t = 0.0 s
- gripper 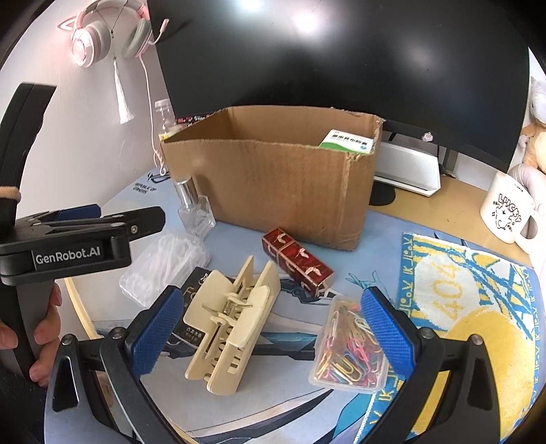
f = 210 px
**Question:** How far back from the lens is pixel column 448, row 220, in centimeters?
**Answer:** ~22.8 centimetres

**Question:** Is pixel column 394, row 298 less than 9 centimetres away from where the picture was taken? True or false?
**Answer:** False

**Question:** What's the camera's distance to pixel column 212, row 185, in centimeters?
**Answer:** ~20.9 centimetres

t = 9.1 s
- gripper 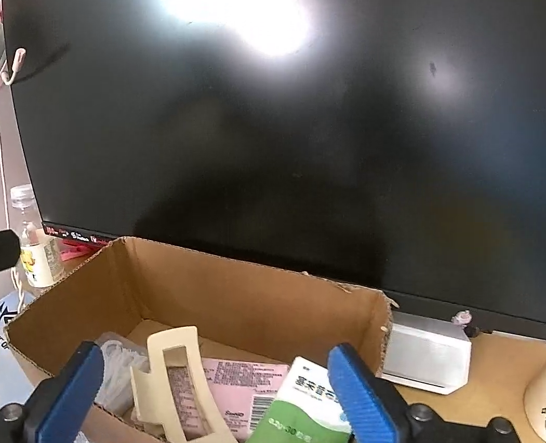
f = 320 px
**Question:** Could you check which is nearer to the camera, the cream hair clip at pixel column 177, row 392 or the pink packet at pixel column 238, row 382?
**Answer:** The cream hair clip

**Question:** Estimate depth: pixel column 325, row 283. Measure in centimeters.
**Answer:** ~23.4 centimetres

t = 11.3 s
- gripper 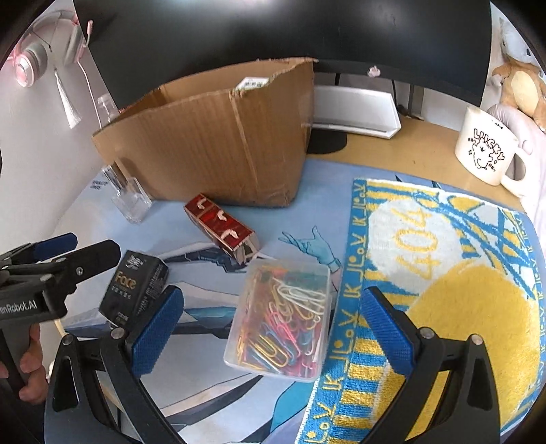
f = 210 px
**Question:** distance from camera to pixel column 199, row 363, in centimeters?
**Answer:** ~11.0 centimetres

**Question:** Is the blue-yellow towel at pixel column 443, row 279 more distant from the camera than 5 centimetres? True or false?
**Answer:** True

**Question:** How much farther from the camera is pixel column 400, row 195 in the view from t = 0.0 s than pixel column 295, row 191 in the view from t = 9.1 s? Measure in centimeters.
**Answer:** 5.5 centimetres

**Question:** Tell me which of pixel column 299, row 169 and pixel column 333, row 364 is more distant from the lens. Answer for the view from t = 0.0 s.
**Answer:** Pixel column 299, row 169

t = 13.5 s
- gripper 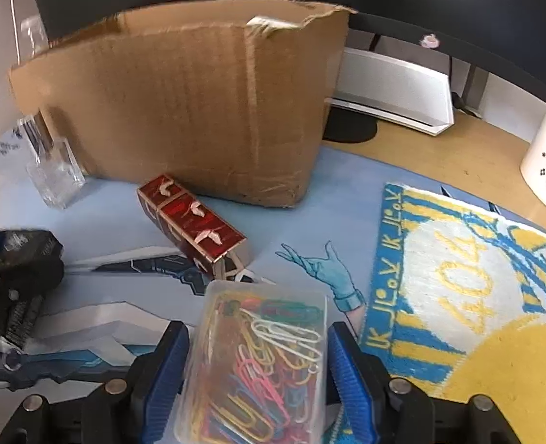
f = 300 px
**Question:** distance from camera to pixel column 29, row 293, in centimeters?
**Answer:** ~10.3 centimetres

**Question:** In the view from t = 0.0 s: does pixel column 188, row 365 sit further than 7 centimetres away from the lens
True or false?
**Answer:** True

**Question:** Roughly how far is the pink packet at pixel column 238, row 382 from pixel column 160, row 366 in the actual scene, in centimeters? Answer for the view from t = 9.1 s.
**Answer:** ~5.9 centimetres

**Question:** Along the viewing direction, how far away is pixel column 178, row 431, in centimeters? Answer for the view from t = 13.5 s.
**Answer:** ~8.3 centimetres

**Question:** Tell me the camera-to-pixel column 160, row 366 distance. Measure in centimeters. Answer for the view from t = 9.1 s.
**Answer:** ~18.2 centimetres

